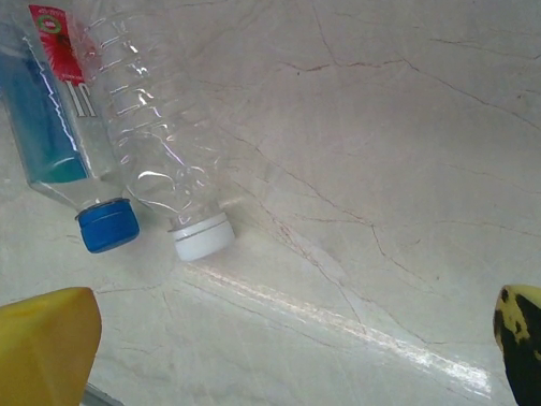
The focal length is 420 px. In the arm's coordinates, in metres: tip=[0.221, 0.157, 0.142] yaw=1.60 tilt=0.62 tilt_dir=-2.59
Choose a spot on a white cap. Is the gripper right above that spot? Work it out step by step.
White cap: pixel (200, 240)
Where the gripper would land: (380, 234)
Gap right in the image ~ -0.088 m
Gap up in the image ~ -0.002 m
Image right, in the arm's axes = (cos(yaw), sin(yaw)) = (cos(1.60), sin(1.60)) = (-0.029, 1.000)
Image up, in the arm's axes = (-sin(yaw), cos(yaw)) = (-1.000, -0.029)
Move = gap right * image right + gap up * image up = -0.088 * (-0.029, 1.000) + (-0.002) * (-1.000, -0.029) = (0.005, -0.088) m
Goal = tip + move = (0.221, 0.157) + (0.005, -0.088) = (0.226, 0.069) m
Distance to move = sqrt(0.005**2 + (-0.088)**2) = 0.088 m
Lined up (within 0.02 m)? 0.088 >= 0.02, so no
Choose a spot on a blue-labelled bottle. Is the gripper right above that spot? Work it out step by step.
Blue-labelled bottle: pixel (59, 131)
Where the gripper would land: (380, 234)
Gap right in the image ~ -0.166 m
Gap up in the image ~ 0.057 m
Image right, in the arm's axes = (cos(yaw), sin(yaw)) = (cos(1.60), sin(1.60)) = (-0.029, 1.000)
Image up, in the arm's axes = (-sin(yaw), cos(yaw)) = (-1.000, -0.029)
Move = gap right * image right + gap up * image up = -0.166 * (-0.029, 1.000) + 0.057 * (-1.000, -0.029) = (-0.052, -0.168) m
Goal = tip + move = (0.221, 0.157) + (-0.052, -0.168) = (0.169, -0.011) m
Distance to move = sqrt((-0.052)**2 + (-0.168)**2) = 0.176 m
Lined up (within 0.02 m)? 0.176 >= 0.02, so no
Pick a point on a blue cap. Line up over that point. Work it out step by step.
Blue cap: pixel (108, 223)
Where the gripper would land: (380, 234)
Gap right in the image ~ -0.144 m
Gap up in the image ~ 0.005 m
Image right, in the arm's axes = (cos(yaw), sin(yaw)) = (cos(1.60), sin(1.60)) = (-0.029, 1.000)
Image up, in the arm's axes = (-sin(yaw), cos(yaw)) = (-1.000, -0.029)
Move = gap right * image right + gap up * image up = -0.144 * (-0.029, 1.000) + 0.005 * (-1.000, -0.029) = (-0.001, -0.144) m
Goal = tip + move = (0.221, 0.157) + (-0.001, -0.144) = (0.220, 0.013) m
Distance to move = sqrt((-0.001)**2 + (-0.144)**2) = 0.144 m
Lined up already (within 0.02 m)? 0.144 >= 0.02, so no
